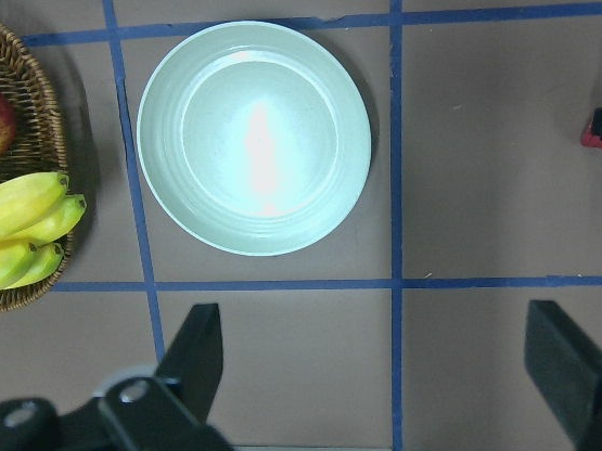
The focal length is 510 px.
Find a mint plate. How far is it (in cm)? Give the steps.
Location: (154, 147)
Endpoints: (246, 255), (261, 21)
Apparent span = sqrt((261 - 246)**2 + (255 - 21)**2) = 234 px
Physical span ~ 19.7 cm
Depth = focal length * physical span / apparent span = 510 * 19.7 / 234 = 42.9 cm
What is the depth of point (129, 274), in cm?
49.0
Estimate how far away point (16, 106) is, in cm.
44.5
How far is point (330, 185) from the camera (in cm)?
44.1
